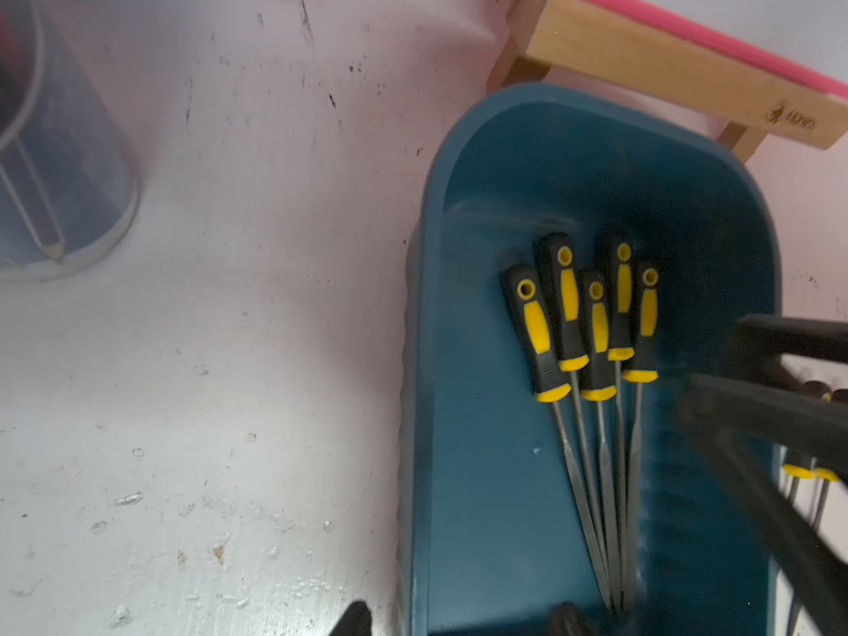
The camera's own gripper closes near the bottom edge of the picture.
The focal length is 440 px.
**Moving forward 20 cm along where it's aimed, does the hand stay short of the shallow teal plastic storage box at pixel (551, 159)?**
nope

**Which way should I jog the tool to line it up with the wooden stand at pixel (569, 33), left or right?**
right

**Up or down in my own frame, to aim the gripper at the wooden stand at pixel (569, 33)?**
up

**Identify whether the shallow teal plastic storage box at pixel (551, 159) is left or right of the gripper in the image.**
right

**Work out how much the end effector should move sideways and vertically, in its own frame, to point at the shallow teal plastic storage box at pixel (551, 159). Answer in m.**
0.038 m to the right, then 0.082 m up

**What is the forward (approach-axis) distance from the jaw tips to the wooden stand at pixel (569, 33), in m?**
0.134 m

